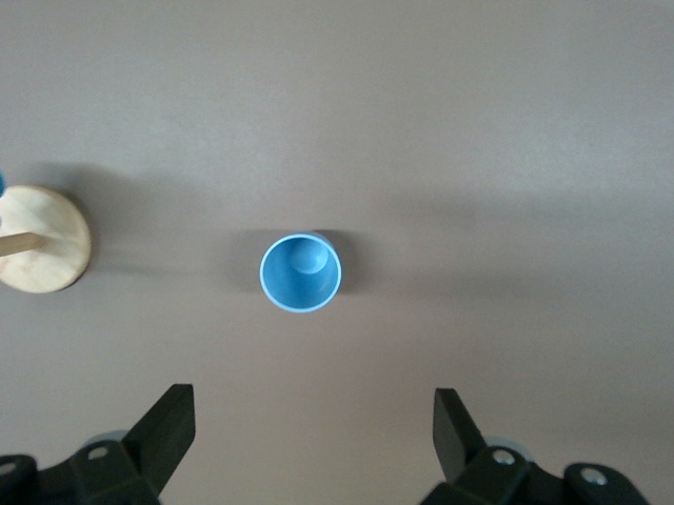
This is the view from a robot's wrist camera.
The point at (x=412, y=176) lies at roughly 487 millimeters from the camera.
The image puts the point at (x=570, y=440) at a depth of 555 millimeters.
The z-distance from the camera to the point at (x=510, y=153) is 482 millimeters.
The depth at the point at (x=495, y=37) is 458 millimeters.
The direct distance between the point at (x=50, y=238) and the point at (x=510, y=153) works out to 559 millimeters.
